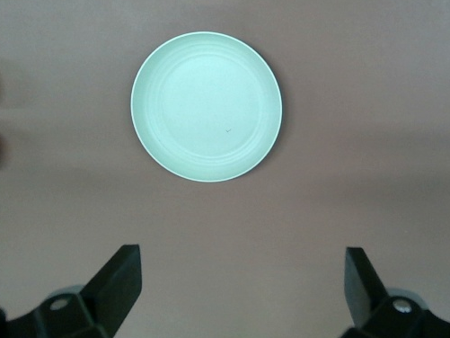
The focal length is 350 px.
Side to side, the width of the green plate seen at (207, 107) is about 228 mm.
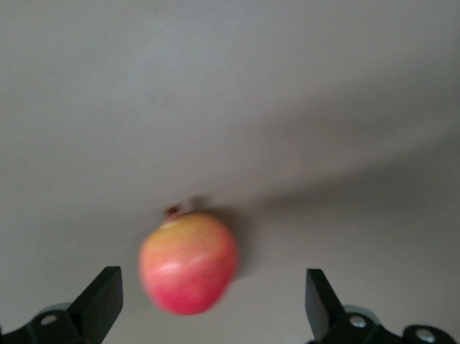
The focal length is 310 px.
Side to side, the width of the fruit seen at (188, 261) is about 71 mm.
